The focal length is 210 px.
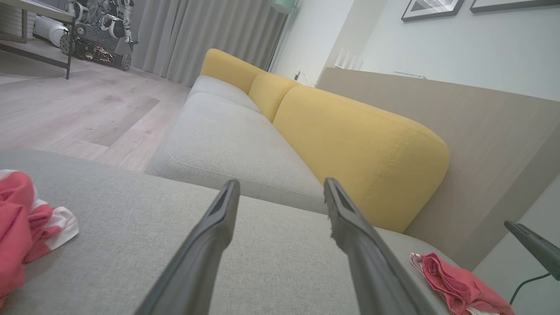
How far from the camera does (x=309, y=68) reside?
2.040 m

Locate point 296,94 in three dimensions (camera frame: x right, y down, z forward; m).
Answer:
(0.106, -0.471, 1.378)

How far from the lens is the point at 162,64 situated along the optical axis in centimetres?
306.1

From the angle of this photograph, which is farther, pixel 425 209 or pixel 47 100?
pixel 47 100

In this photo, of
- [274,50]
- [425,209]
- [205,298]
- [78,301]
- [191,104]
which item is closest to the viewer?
[205,298]

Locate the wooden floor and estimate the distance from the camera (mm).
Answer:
(65, 113), 1113 mm

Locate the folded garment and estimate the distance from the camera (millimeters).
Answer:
[455,284], 361 millimeters

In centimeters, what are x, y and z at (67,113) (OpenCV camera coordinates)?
(-117.6, -30.0, 112.8)

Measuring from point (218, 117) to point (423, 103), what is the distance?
89.2 cm

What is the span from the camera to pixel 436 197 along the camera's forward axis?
0.771m

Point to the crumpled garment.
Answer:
(21,218)

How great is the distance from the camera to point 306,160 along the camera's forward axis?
3.353 ft

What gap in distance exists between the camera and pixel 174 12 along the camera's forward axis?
2843mm

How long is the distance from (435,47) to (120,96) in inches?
88.96

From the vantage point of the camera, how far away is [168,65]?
10.153 feet

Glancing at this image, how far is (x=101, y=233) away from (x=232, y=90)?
6.639 feet

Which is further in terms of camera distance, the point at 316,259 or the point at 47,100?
the point at 47,100

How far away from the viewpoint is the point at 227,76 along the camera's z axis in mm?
2598

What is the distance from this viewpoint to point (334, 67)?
181.0 centimetres

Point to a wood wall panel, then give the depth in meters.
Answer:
(481, 131), 0.701 meters

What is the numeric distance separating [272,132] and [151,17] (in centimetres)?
302.0
